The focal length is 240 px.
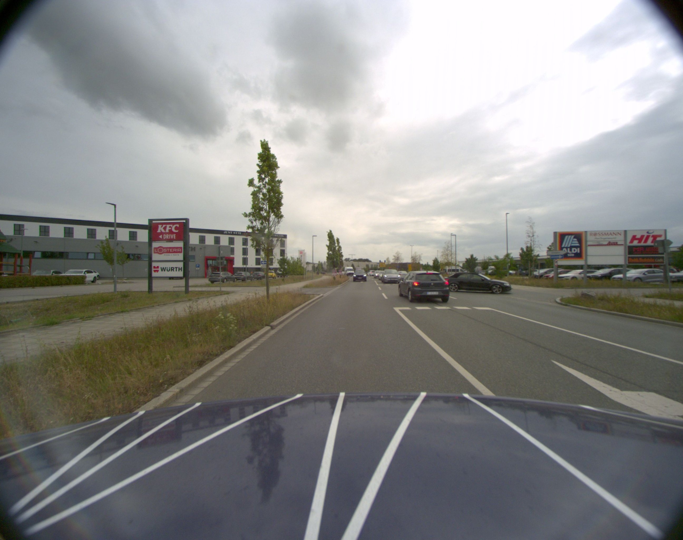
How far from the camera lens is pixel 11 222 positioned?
55774 millimetres

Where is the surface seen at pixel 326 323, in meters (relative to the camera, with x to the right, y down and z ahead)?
(-0.51, 1.62, 7.65)

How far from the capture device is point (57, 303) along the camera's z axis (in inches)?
477

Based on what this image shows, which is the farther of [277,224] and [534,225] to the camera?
[534,225]

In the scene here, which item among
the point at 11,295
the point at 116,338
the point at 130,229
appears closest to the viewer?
the point at 116,338

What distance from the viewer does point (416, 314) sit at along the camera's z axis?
28.6ft

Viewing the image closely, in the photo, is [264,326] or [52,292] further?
[52,292]

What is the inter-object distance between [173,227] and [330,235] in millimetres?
19089

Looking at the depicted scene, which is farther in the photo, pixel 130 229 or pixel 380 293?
pixel 130 229

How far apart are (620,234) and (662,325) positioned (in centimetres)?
1882

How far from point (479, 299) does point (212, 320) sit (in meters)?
13.0

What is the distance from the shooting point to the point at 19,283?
2033 centimetres

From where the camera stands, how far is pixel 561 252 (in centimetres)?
1862

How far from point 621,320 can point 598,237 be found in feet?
56.1

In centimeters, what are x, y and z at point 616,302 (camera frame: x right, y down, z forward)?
(1048, 112, 918)

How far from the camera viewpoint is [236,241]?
77499mm

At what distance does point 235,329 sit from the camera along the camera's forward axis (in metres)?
5.81

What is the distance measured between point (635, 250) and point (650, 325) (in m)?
19.1

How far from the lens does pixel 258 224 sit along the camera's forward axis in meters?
10.00

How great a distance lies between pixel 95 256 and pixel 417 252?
6614 cm

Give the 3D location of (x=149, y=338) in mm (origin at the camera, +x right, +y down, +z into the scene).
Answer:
(-4485, 1519, 5574)

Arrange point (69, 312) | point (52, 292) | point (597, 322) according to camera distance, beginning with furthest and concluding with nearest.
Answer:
1. point (52, 292)
2. point (69, 312)
3. point (597, 322)

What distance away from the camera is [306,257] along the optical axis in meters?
63.8
